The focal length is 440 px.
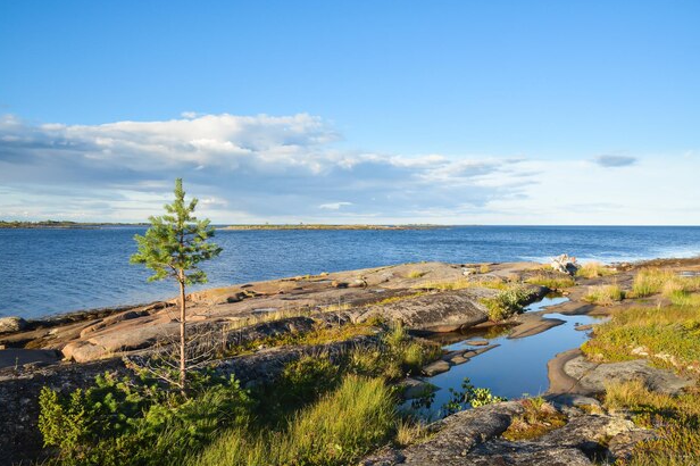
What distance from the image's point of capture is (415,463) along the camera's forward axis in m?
7.22

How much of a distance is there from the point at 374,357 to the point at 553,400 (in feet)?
18.4

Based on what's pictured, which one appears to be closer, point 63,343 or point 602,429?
point 602,429

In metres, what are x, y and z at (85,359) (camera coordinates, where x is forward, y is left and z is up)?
(16.46, 10.00, -4.80)

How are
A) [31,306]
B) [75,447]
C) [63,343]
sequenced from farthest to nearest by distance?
[31,306] > [63,343] > [75,447]

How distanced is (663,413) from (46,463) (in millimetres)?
11475

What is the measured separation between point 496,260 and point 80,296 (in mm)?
62037

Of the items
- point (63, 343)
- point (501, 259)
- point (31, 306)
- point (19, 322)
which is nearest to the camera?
point (63, 343)

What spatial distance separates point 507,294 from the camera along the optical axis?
2496 centimetres

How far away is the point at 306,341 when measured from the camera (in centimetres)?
1701

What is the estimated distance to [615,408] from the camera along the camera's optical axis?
9353mm

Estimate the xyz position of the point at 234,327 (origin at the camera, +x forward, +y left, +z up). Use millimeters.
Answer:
(17912, 4745, -3915)

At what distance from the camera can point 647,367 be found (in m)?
13.4

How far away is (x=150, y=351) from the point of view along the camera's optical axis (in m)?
13.2

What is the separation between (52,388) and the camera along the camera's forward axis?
28.4 ft

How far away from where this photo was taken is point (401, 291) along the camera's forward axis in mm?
29230

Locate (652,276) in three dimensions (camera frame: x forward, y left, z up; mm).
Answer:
(33345, -23128, -3365)

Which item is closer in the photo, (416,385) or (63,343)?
(416,385)

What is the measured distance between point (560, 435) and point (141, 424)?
771 cm

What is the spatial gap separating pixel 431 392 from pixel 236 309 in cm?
1379

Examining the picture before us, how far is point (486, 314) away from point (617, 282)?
17.7 m

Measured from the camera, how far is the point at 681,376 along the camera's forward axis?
12.5 m
